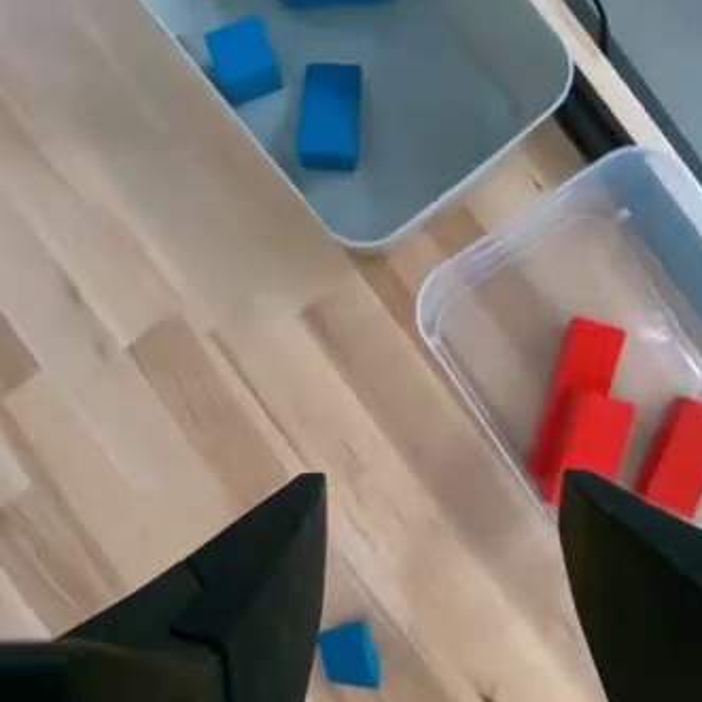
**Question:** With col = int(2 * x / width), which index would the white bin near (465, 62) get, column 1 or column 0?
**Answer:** Column 1.

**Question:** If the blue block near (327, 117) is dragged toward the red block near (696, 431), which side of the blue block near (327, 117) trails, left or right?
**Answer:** Left.

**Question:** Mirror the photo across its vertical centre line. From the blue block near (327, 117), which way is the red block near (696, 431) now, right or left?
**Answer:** Left.

